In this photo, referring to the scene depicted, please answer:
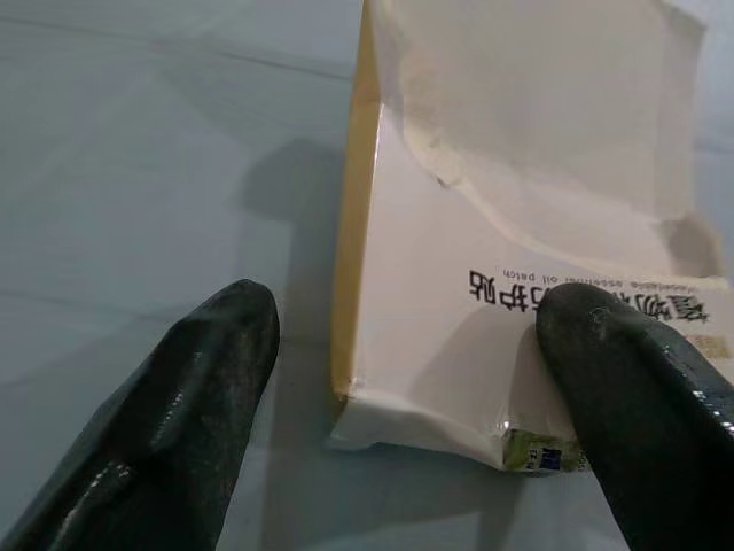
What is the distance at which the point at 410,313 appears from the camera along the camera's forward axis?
94mm

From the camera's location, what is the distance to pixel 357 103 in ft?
0.39

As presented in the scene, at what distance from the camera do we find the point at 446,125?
0.426 feet

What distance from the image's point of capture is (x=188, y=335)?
0.07 m

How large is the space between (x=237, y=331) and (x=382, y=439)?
36mm

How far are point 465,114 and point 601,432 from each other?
92mm

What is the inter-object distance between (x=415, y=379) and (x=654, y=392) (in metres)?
0.04

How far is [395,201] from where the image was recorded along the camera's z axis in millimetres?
107

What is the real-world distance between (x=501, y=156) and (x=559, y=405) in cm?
7.7

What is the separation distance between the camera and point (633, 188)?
0.15 meters

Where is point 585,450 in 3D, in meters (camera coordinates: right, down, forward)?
(0.040, 0.032, 0.085)

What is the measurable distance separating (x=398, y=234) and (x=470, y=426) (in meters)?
0.04

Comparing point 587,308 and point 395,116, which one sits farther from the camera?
point 395,116

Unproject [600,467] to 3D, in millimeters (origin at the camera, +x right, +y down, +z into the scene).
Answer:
(41, 34, 81)

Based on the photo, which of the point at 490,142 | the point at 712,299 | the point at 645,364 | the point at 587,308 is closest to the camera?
the point at 645,364

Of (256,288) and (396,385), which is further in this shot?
(256,288)

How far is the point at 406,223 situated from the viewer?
106mm

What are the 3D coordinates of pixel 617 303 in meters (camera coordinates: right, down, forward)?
(0.048, 0.006, 0.089)

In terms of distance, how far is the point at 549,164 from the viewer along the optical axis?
0.481 feet

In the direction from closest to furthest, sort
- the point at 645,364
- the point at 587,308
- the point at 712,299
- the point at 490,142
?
the point at 645,364
the point at 587,308
the point at 712,299
the point at 490,142

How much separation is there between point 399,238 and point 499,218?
36 mm

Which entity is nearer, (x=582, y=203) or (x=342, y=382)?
(x=342, y=382)

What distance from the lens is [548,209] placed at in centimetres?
14.0
